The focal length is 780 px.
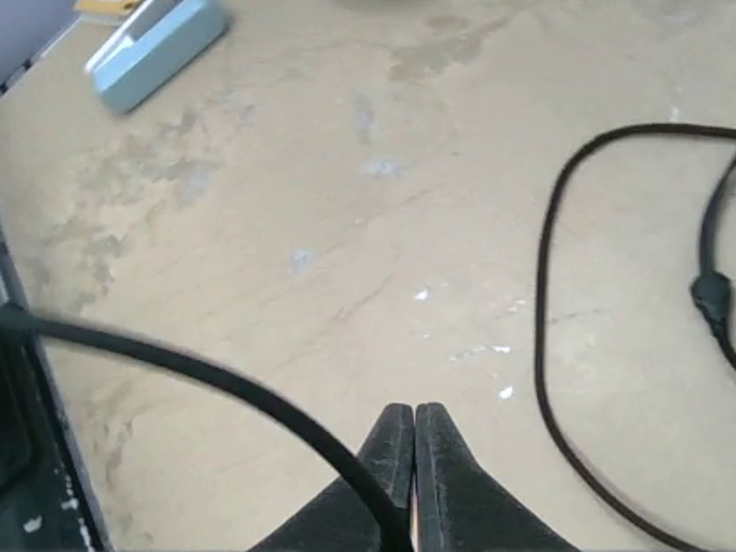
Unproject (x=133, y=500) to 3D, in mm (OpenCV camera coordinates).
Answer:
(-133, 128, 444)

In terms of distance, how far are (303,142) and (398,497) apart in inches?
16.04

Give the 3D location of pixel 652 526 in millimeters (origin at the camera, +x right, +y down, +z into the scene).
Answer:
(115, 101, 301)

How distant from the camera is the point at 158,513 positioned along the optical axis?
431mm

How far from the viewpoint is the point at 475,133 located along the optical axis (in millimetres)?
426

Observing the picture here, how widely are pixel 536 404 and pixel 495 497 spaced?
268 millimetres

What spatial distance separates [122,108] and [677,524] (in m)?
0.458

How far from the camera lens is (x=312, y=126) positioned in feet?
1.596

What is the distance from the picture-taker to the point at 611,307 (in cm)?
35.2

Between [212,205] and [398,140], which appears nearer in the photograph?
[398,140]

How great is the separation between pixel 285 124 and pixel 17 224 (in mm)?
235

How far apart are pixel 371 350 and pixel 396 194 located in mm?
90

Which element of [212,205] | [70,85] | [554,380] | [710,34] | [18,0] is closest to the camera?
[554,380]

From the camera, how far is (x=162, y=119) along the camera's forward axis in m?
0.558

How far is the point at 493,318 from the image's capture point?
378 mm

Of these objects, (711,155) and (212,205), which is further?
(212,205)

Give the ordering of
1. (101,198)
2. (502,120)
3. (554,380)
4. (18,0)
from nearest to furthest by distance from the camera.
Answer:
(554,380) < (502,120) < (101,198) < (18,0)

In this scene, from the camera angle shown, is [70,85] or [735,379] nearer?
[735,379]

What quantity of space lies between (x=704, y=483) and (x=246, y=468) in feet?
0.762

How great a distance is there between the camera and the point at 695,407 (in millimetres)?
317

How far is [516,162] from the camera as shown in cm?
40.6

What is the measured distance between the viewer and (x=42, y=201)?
0.589 metres

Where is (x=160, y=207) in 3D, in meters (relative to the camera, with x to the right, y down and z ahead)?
(-0.135, -0.044, 0.525)
